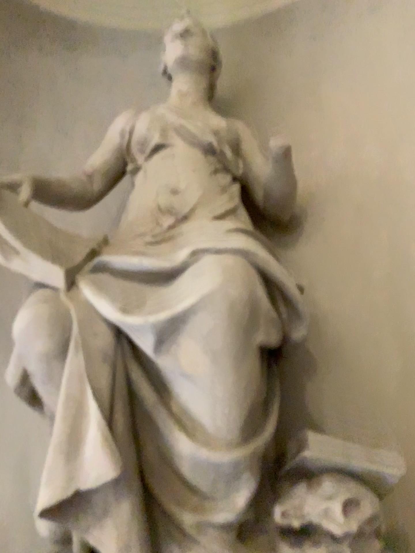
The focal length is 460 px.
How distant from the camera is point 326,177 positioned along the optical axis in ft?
8.96

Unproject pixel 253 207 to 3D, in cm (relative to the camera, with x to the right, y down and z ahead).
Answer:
(27, -41, 273)

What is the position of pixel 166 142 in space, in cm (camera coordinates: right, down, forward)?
(-22, -68, 234)

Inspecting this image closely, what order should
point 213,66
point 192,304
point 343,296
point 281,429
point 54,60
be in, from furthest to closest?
point 54,60
point 213,66
point 343,296
point 281,429
point 192,304

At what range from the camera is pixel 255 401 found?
4.91 feet

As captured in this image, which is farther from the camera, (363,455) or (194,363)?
(363,455)

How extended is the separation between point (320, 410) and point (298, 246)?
93 centimetres

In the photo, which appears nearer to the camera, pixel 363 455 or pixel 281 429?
pixel 363 455

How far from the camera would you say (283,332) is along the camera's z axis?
1635mm

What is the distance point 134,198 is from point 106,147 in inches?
16.4

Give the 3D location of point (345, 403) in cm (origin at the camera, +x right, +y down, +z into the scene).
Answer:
(68, 64, 227)

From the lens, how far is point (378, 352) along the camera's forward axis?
226 cm

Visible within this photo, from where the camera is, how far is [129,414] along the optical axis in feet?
4.99

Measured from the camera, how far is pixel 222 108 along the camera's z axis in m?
3.27

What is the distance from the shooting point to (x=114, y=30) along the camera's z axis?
11.7 feet

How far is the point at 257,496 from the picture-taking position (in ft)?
5.46

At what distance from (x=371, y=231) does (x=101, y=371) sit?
1.68 m

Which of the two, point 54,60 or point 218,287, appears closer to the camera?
point 218,287

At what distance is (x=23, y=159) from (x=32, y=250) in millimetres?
1617

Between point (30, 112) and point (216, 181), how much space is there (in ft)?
5.34

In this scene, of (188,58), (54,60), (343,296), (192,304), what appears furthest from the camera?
(54,60)

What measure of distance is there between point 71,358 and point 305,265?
5.12 feet

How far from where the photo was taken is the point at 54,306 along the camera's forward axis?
5.02 ft
